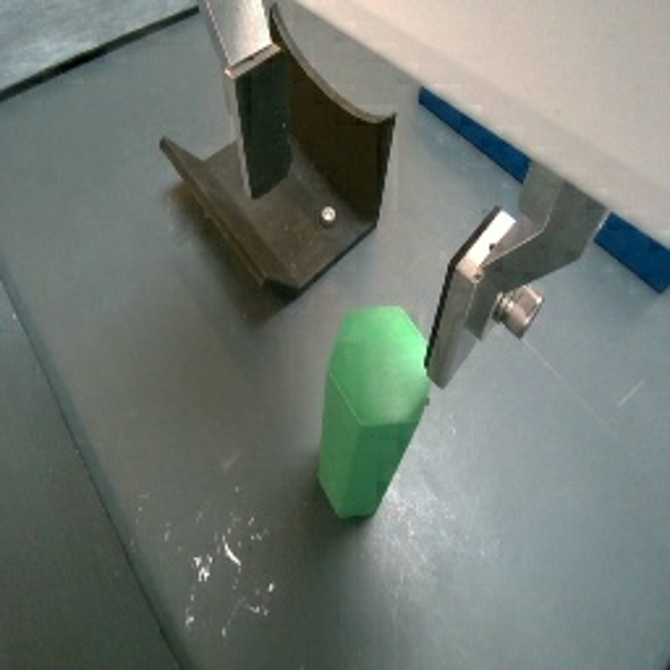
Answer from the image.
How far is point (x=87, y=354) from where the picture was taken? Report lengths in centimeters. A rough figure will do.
25 cm

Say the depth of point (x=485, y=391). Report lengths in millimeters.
258 mm

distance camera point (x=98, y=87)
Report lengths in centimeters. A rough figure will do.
36 cm

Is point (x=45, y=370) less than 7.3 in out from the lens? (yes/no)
no

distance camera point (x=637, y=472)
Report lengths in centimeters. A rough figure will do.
24 cm

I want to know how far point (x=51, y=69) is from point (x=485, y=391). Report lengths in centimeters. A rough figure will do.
41 cm

